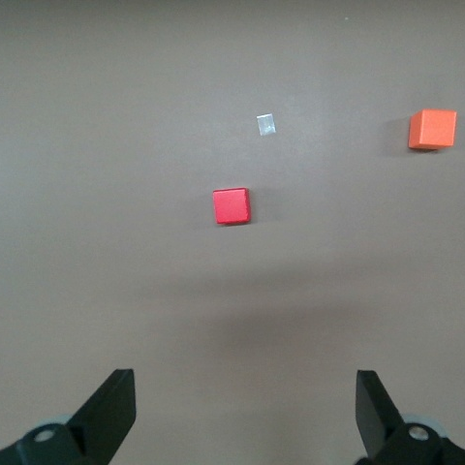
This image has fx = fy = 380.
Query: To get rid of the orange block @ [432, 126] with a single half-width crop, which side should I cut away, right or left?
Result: right
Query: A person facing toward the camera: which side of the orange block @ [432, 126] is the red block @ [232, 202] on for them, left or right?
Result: right
